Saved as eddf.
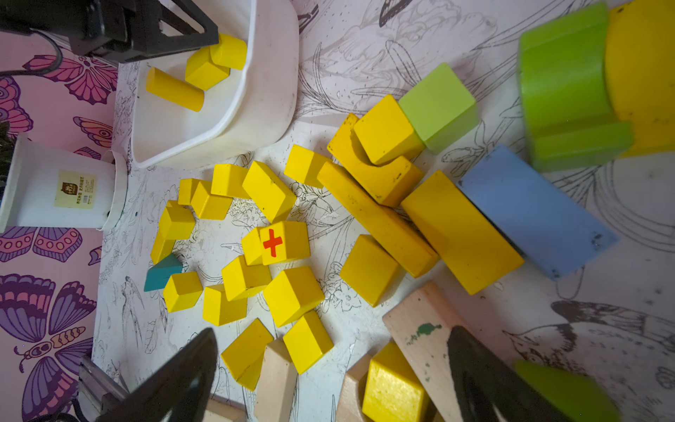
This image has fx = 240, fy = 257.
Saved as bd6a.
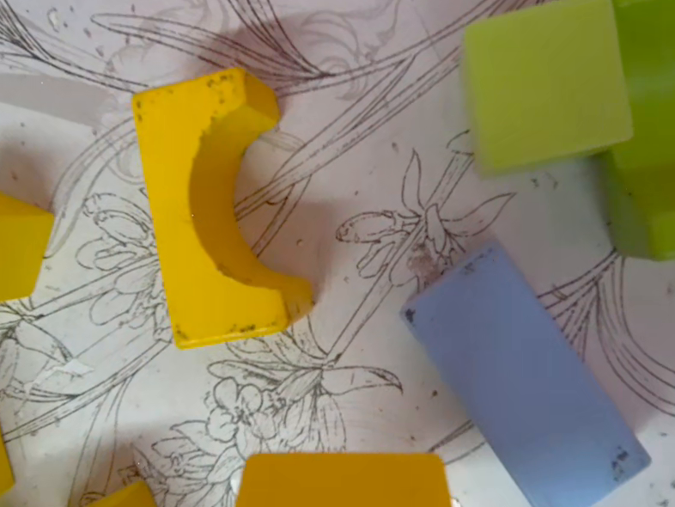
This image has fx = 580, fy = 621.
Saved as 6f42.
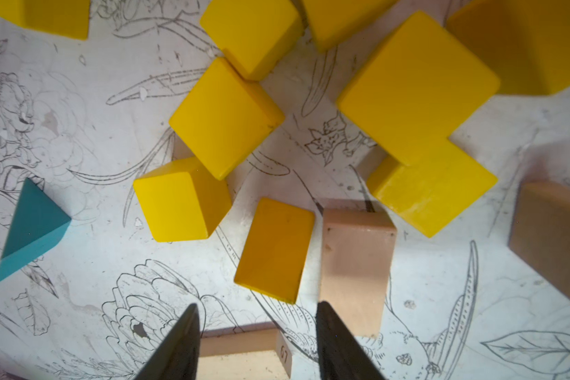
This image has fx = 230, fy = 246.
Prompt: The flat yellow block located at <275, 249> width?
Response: Roughly 29 millimetres

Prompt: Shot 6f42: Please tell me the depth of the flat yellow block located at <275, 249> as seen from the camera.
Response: Roughly 112 millimetres

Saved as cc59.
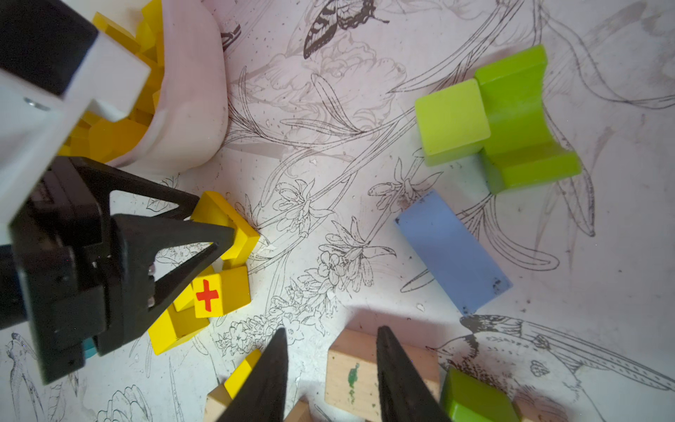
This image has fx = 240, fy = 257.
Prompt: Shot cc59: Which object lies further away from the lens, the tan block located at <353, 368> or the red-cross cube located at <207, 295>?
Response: The red-cross cube

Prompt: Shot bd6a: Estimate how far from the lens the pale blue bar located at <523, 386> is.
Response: Roughly 138 millimetres

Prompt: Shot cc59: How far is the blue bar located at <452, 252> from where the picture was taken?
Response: Roughly 129 millimetres

